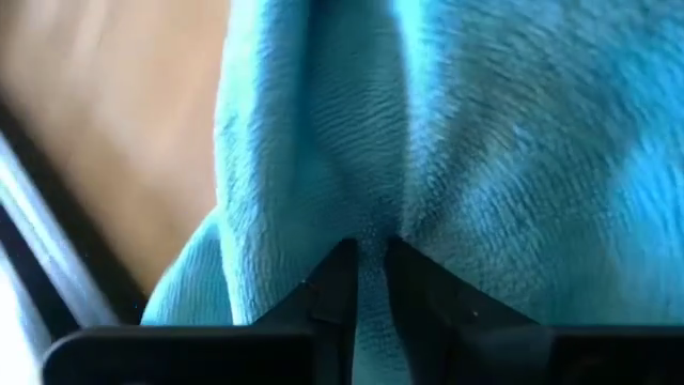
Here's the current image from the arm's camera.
The distance between the lens and point <315, 294> is 0.07 m.
Point <430, 116> and point <315, 294> sit about 0.06 m from each other.
In camera coordinates, point <485, 199> has a depth of 0.09 m.
The distance from the camera to point <98, 201> is 0.17 m.
From where the picture was taken, point <258, 121> is about 0.10 m away.
The range from the camera to point <609, 123> is 0.08 m.
